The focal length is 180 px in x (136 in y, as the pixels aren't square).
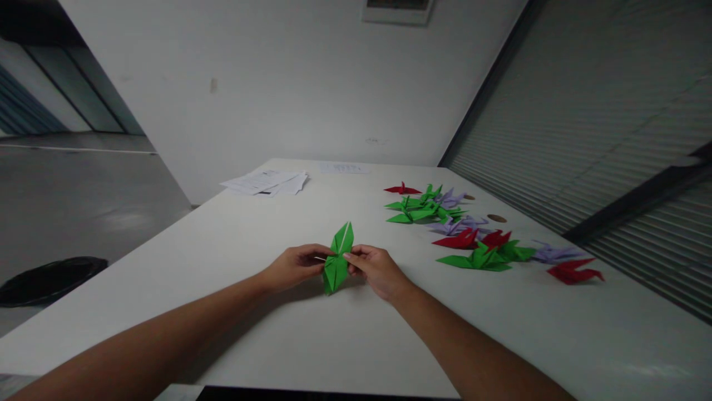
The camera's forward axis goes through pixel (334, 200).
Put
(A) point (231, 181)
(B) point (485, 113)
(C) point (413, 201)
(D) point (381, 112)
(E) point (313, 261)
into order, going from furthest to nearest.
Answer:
(D) point (381, 112)
(B) point (485, 113)
(A) point (231, 181)
(C) point (413, 201)
(E) point (313, 261)

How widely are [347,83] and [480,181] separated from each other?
1.080 metres

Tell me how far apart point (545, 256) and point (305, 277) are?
587mm

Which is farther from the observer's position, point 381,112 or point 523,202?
point 381,112

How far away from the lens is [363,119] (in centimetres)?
115.6

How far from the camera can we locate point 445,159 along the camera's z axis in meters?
1.149

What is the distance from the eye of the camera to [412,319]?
279 mm

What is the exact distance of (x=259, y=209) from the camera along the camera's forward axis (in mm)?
586

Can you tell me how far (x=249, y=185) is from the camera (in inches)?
28.81

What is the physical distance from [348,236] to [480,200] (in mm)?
698

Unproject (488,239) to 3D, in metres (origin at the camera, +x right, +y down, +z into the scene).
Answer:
(0.426, 0.142, 0.488)

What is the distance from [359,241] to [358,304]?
0.202 metres

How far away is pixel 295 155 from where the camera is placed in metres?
1.262

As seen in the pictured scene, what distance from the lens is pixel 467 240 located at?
45.9 centimetres

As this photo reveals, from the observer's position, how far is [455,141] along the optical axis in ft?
3.562

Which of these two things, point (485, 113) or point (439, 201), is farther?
point (485, 113)

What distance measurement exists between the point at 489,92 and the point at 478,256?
1.133 metres

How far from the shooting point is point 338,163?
3.468ft

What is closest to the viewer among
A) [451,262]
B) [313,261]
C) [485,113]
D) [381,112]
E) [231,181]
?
[313,261]

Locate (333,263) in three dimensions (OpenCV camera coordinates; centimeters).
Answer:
(-0.4, 15.8, 33.7)

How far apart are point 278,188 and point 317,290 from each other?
20.93 inches

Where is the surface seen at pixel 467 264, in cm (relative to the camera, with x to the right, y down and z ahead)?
(31.4, 20.1, 42.0)
